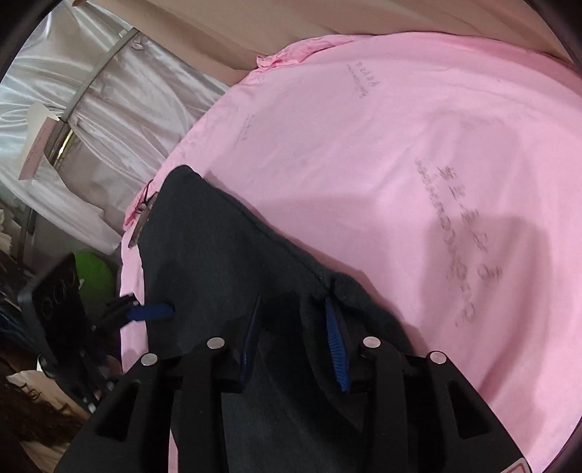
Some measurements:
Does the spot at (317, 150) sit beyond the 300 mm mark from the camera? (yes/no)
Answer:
No
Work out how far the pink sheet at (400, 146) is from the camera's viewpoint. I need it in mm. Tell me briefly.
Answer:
Around 128 mm.
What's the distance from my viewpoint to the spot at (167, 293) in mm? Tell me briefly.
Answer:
229 mm.
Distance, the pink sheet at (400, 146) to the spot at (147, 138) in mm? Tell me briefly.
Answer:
roughly 773 mm
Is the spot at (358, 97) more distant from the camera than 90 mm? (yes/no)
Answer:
Yes
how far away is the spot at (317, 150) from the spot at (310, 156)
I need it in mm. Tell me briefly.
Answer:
Estimated: 8 mm.
